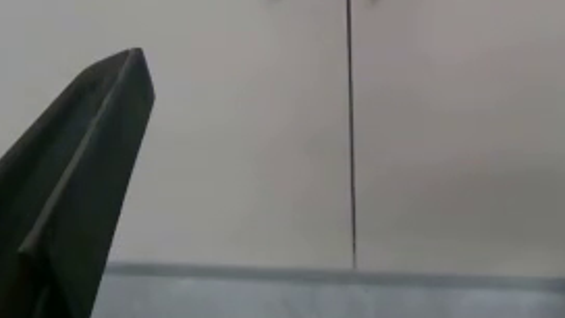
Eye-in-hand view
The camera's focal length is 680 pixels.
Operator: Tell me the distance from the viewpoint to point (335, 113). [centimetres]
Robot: Point (335, 113) sits about 63.4 centimeters away.
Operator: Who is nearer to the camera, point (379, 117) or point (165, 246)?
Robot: The nearer one is point (379, 117).
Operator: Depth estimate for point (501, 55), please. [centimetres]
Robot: 55.7 centimeters, roughly.
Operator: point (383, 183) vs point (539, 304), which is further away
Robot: Point (539, 304) is deeper.
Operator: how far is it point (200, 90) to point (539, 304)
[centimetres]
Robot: I get 55.2 centimeters.
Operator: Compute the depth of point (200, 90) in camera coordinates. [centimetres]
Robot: 63.2 centimeters from the camera.
